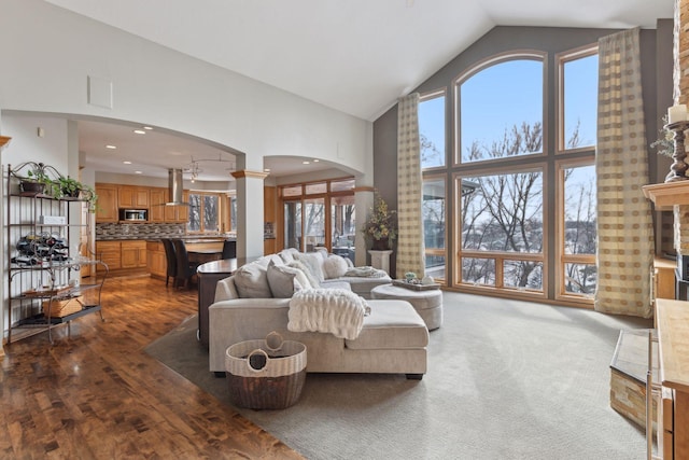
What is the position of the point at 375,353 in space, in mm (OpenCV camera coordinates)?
(226, 911, 2725)

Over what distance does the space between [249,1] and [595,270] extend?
214 inches

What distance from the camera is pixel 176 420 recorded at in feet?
7.20

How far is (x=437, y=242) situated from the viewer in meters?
6.59

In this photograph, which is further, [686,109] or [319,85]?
[319,85]

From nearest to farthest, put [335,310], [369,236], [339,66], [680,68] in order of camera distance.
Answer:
[335,310]
[680,68]
[339,66]
[369,236]

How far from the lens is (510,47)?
5699 millimetres

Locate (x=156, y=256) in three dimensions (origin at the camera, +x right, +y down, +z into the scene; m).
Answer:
(-4.00, 0.57, 7.88)

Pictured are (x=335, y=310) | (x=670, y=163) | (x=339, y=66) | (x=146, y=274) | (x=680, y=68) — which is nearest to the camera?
(x=335, y=310)

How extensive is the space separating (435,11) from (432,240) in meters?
3.58

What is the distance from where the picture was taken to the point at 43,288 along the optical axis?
4020 millimetres

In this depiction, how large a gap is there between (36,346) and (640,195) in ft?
22.4

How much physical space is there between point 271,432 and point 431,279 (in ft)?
9.16

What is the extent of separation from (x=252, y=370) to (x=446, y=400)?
1.27 metres

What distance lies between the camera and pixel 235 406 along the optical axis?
2.36 meters

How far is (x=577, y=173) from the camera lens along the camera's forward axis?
5203 millimetres

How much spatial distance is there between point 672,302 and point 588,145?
12.9 ft

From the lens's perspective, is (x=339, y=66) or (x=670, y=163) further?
(x=339, y=66)

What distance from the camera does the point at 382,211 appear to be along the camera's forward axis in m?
6.82

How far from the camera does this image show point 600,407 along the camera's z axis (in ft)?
7.61

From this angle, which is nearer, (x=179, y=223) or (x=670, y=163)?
(x=670, y=163)

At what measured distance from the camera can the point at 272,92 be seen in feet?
17.6

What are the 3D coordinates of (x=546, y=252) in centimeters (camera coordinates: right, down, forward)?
(294, 33, 539)
